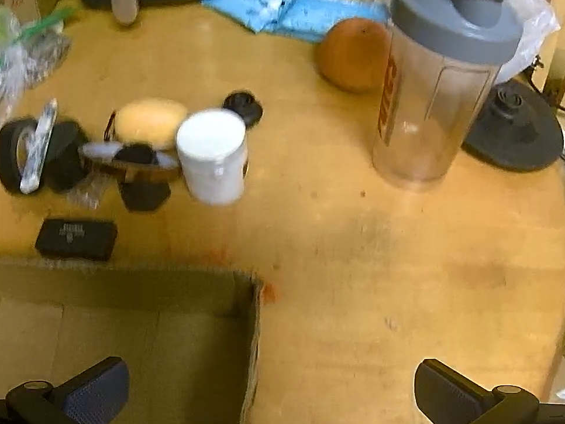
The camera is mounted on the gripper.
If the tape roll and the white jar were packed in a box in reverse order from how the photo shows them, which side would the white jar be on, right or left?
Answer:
left
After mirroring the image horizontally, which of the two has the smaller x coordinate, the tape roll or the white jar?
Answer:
the white jar
